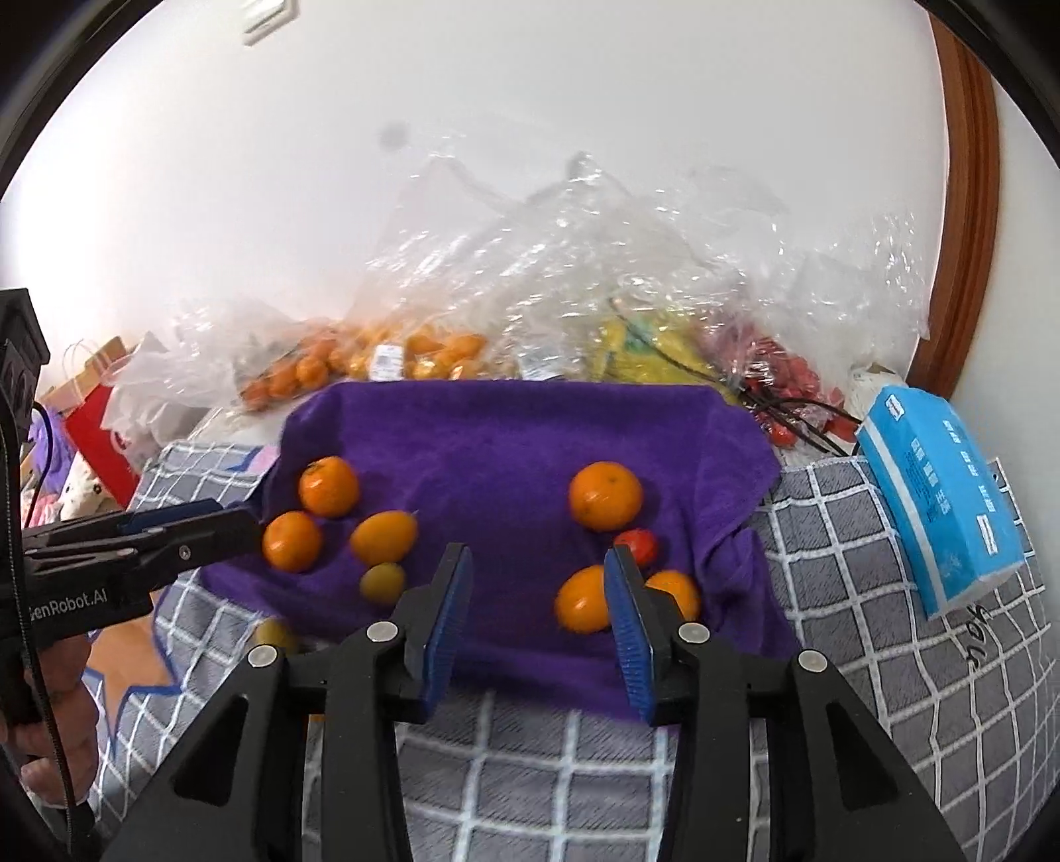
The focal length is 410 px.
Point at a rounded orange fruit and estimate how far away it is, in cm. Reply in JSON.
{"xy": [605, 495], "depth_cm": 22.6}
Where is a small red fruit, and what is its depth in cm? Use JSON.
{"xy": [642, 543], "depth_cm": 21.0}
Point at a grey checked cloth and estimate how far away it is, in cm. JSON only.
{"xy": [509, 779], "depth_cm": 14.3}
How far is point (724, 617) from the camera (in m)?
0.171
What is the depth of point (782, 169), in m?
0.274
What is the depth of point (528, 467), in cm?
28.7
